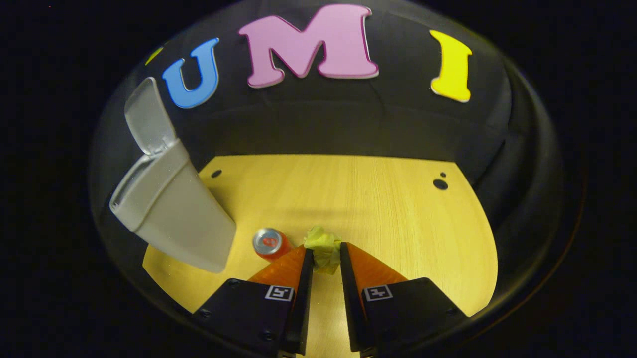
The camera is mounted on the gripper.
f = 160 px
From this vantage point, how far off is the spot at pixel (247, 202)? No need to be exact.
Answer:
44 cm
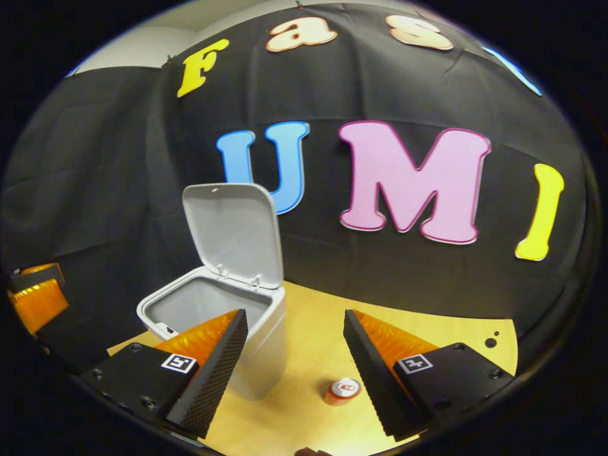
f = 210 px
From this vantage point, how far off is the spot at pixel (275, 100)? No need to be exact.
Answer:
46 cm
